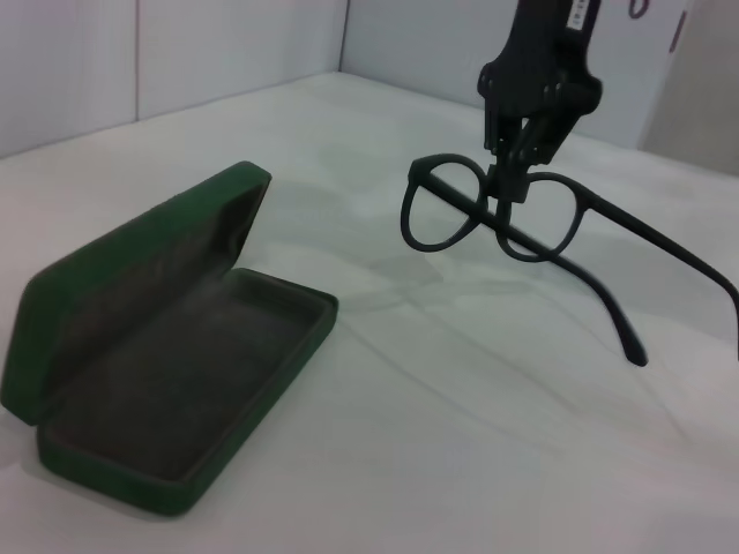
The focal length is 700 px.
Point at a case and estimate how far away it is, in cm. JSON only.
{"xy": [163, 382], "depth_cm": 30.7}
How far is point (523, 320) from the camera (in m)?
0.424
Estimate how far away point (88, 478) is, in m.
0.258
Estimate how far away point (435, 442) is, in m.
0.313
